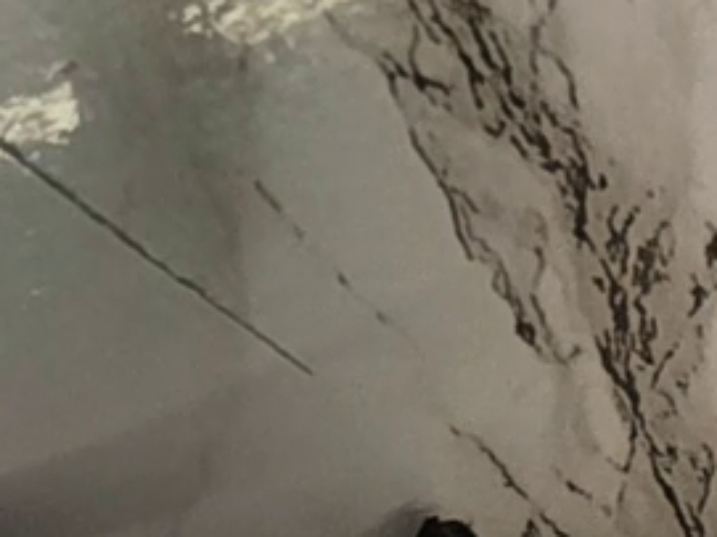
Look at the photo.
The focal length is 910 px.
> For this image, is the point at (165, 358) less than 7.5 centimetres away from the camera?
no
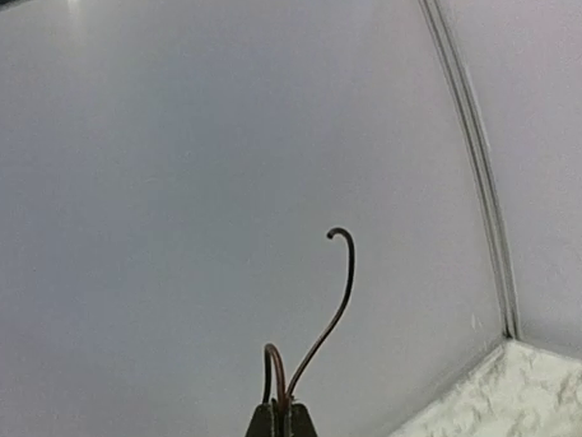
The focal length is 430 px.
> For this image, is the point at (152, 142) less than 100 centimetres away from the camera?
yes
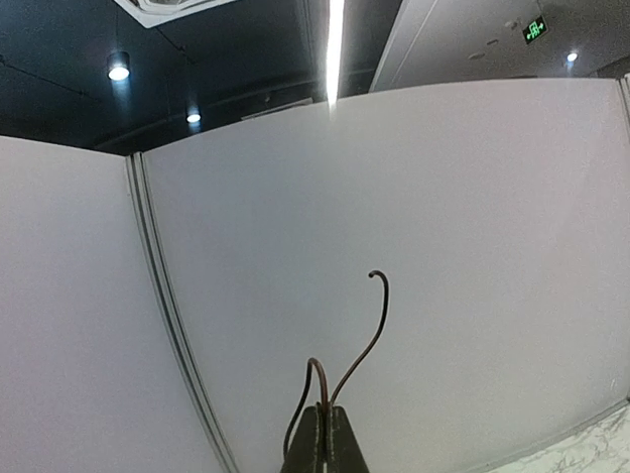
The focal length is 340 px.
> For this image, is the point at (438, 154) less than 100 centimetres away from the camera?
yes
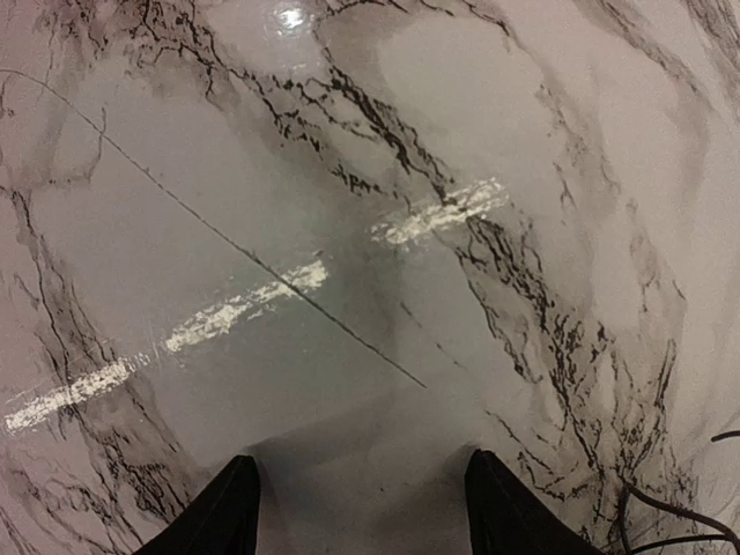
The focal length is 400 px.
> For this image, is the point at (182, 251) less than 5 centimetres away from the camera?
no
